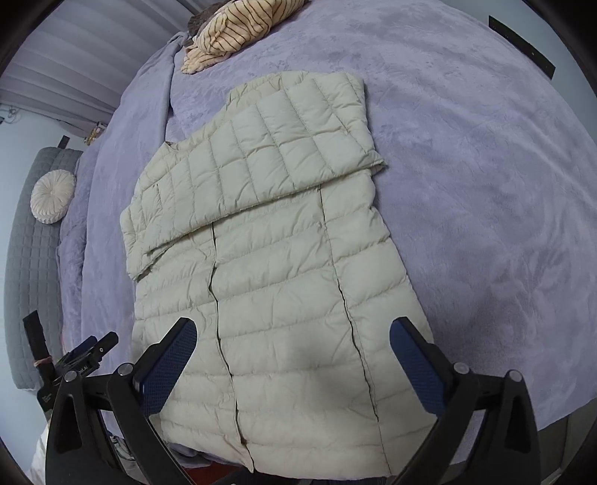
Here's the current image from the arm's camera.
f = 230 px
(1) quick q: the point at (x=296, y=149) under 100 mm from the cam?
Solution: No.
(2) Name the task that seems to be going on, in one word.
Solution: Folding
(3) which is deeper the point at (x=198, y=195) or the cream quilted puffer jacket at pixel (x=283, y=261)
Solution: The point at (x=198, y=195).
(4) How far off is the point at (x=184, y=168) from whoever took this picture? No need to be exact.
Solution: 300 mm.
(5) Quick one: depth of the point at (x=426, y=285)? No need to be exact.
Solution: 173 mm.
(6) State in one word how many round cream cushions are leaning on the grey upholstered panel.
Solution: One
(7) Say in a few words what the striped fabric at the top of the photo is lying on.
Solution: The purple bedding
